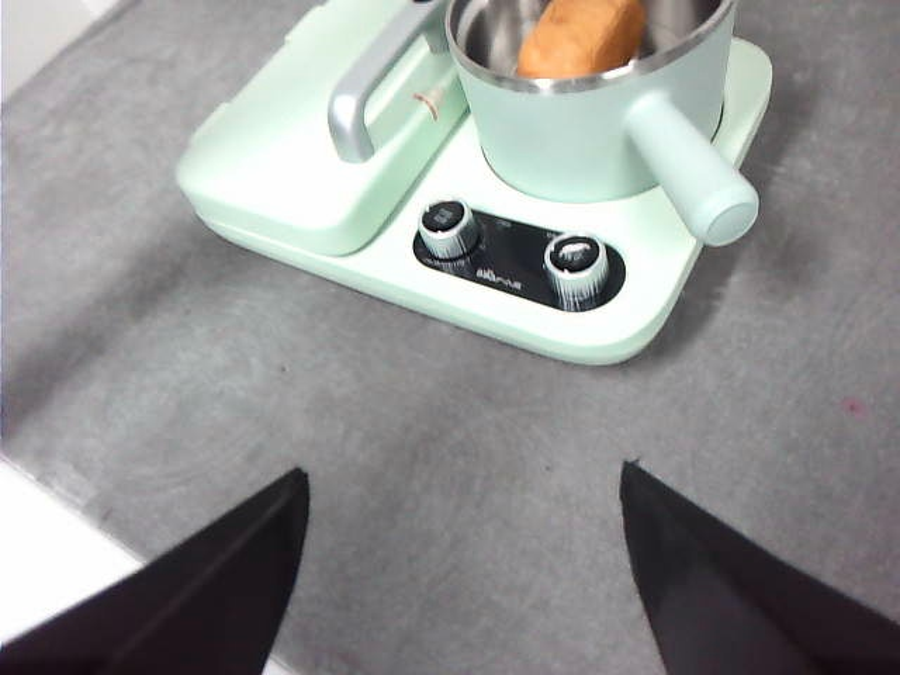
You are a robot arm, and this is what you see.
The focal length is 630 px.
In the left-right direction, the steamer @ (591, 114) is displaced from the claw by 0.06 metres to the right.
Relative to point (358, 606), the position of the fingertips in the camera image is higher.
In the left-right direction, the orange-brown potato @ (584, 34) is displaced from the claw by 0.06 metres to the right.
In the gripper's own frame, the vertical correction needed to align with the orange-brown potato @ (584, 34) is 0.10 metres up.
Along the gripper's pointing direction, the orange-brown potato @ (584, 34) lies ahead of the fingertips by 0.26 metres.
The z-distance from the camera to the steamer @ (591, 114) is 0.32 metres.
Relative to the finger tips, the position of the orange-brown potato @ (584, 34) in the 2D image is higher.
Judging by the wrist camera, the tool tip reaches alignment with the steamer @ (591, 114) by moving up.
